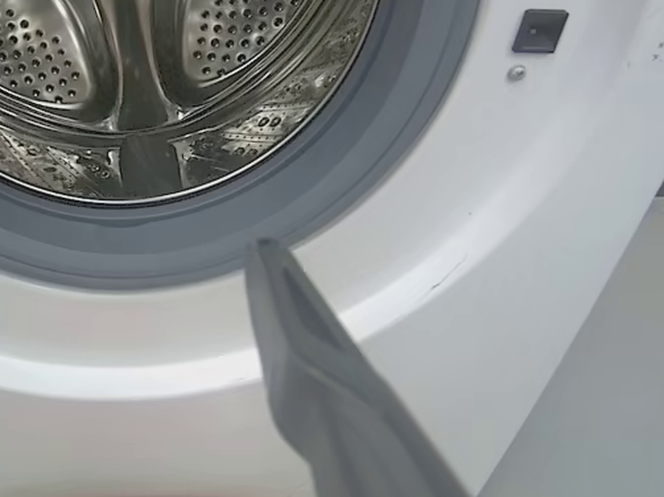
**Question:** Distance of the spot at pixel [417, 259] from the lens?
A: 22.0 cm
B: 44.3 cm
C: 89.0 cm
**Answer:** B

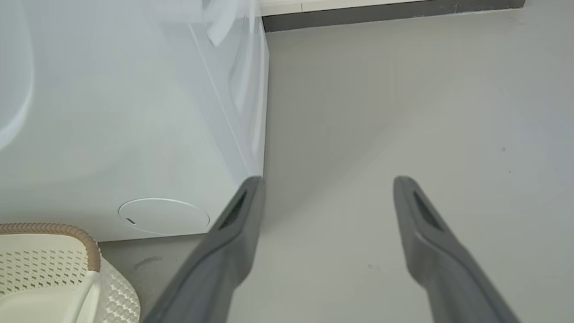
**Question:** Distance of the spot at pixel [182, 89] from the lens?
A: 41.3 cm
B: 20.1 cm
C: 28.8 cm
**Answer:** C

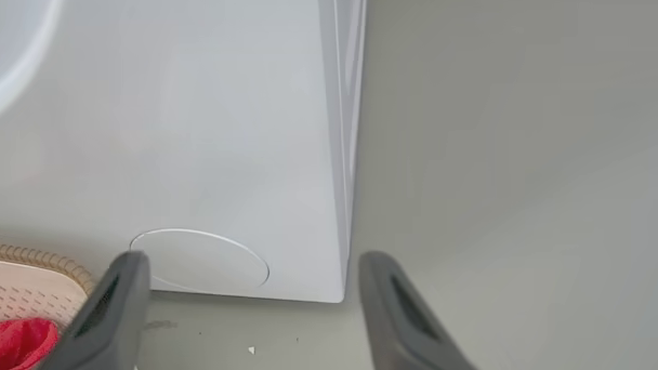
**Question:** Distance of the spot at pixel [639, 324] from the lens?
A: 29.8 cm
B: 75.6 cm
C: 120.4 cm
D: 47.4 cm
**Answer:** D

